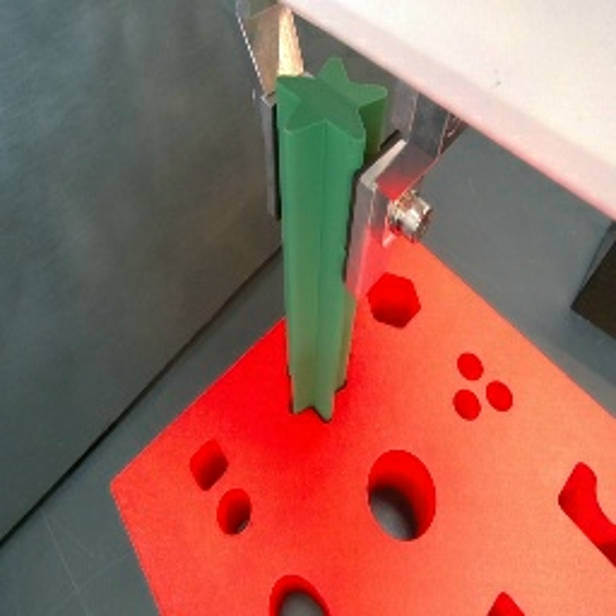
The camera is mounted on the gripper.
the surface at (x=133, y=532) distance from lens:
19.7 centimetres
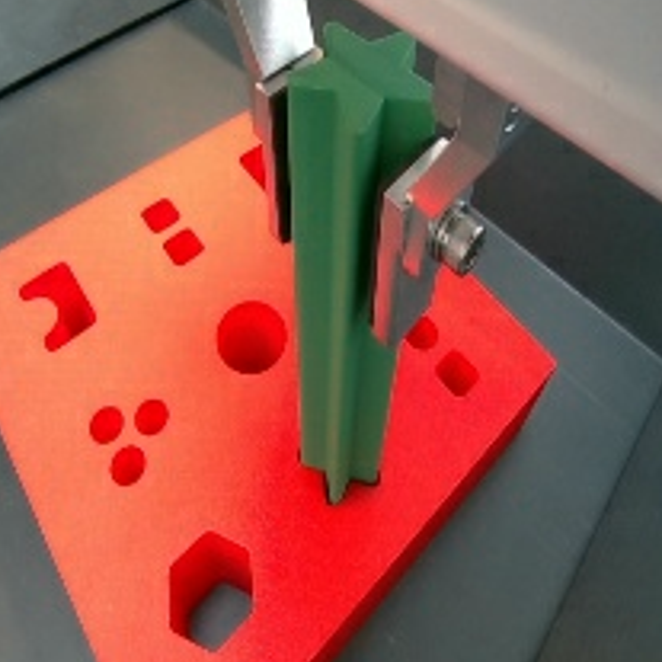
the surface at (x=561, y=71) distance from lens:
6.8 centimetres
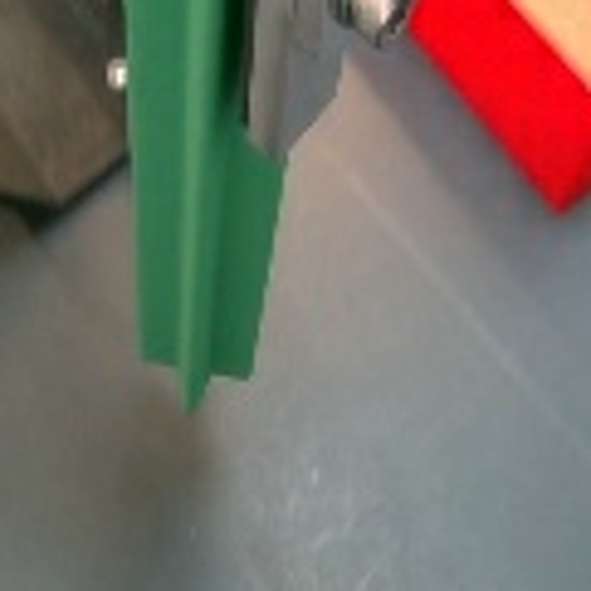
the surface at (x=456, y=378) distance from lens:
28.8 centimetres
